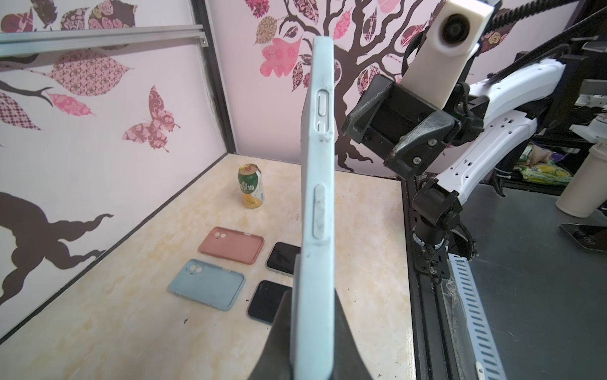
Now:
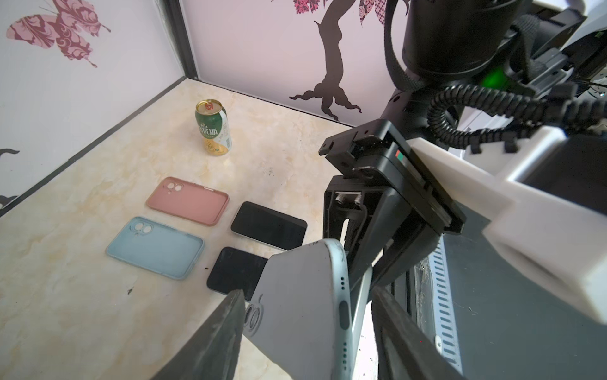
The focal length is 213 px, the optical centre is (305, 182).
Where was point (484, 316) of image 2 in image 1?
[529, 342]
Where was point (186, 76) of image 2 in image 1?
[228, 152]
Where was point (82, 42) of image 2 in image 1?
[162, 137]
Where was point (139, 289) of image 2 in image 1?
[193, 319]
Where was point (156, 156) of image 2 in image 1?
[205, 212]
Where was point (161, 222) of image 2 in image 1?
[210, 263]
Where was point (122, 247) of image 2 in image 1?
[180, 284]
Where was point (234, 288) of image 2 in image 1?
[271, 315]
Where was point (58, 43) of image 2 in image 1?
[149, 139]
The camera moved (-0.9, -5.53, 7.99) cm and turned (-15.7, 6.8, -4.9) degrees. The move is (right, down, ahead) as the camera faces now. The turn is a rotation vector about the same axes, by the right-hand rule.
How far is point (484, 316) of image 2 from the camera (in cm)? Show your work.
In image 1: (529, 342)
Lens distortion: small, but non-square pixels can throw off triangulation
Depth by eye ≈ 39.0 cm
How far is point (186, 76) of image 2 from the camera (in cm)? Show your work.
In image 1: (228, 152)
Lens distortion: small, but non-square pixels can throw off triangulation
Depth by eye ≈ 78.1 cm
